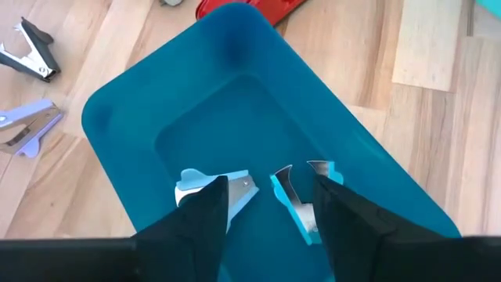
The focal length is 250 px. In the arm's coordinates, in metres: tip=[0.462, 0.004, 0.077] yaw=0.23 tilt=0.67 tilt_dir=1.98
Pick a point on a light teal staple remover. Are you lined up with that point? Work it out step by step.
Light teal staple remover: pixel (300, 208)
Going straight down, the gripper lands at: (277, 199)
Offset right in the picture ≈ 0.015 m
Offset up in the picture ≈ -0.007 m
Picture right, in the arm's axes = (cos(yaw), sin(yaw)) = (cos(0.23), sin(0.23)) = (0.974, 0.228)
Picture up, in the arm's axes = (-sin(yaw), cos(yaw)) = (-0.228, 0.974)
Move = offset right × picture right + offset up × picture up = 0.015 × (0.974, 0.228) + (-0.007) × (-0.228, 0.974) = (0.016, -0.003) m
Target = tip + move = (0.462, 0.004) + (0.016, -0.003) = (0.478, 0.001) m
Length of the move = √(0.016² + (-0.003)²) = 0.016 m
Lined up (within 0.02 m)? 0.016 < 0.02, so yes
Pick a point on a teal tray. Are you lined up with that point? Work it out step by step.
Teal tray: pixel (221, 106)
Going straight down, the gripper lands at: (277, 199)
Offset right in the picture ≈ -0.045 m
Offset up in the picture ≈ 0.076 m
Picture right, in the arm's axes = (cos(yaw), sin(yaw)) = (cos(0.23), sin(0.23)) = (0.974, 0.228)
Picture up, in the arm's axes = (-sin(yaw), cos(yaw)) = (-0.228, 0.974)
Move = offset right × picture right + offset up × picture up = -0.045 × (0.974, 0.228) + 0.076 × (-0.228, 0.974) = (-0.061, 0.064) m
Target = tip + move = (0.462, 0.004) + (-0.061, 0.064) = (0.401, 0.068) m
Length of the move = √((-0.061)² + 0.064²) = 0.088 m
Lined up (within 0.02 m)? 0.088 ≥ 0.02, so no
